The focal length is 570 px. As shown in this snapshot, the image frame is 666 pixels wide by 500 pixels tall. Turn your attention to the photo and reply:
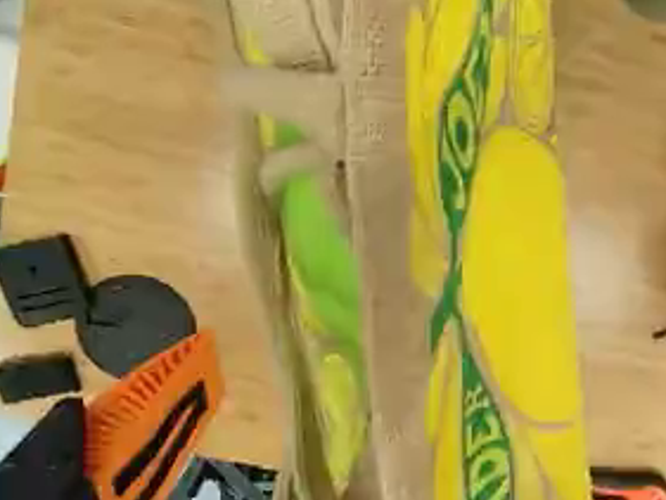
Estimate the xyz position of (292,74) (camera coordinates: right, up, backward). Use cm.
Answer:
(-1.0, 4.6, -15.1)

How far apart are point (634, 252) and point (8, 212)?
49.0 centimetres

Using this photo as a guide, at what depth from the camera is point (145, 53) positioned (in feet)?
1.45

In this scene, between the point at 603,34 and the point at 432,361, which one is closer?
the point at 432,361

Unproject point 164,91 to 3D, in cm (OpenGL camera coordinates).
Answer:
(-12.2, 11.9, -44.6)

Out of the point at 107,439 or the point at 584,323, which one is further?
the point at 584,323

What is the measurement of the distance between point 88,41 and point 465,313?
0.35m

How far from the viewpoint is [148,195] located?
1.528ft

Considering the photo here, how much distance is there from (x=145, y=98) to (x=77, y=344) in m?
0.21

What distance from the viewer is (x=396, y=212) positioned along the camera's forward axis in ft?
0.52

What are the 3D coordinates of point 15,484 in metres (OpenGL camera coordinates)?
(-0.060, -0.045, -0.125)

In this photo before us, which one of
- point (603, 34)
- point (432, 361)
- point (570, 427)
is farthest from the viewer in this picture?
point (603, 34)

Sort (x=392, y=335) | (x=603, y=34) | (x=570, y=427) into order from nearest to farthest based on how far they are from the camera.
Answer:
(x=392, y=335) < (x=570, y=427) < (x=603, y=34)

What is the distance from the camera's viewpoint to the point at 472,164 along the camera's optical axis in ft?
0.84

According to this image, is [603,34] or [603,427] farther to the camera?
[603,427]

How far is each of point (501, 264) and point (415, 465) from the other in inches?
4.99

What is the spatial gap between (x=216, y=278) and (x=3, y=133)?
359 millimetres

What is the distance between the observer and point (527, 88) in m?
0.32

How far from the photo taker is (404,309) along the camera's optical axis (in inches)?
6.56

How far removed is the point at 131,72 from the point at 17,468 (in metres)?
0.37

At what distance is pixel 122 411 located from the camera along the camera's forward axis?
0.495ft

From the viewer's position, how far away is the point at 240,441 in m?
0.52

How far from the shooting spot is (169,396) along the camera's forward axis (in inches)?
6.27
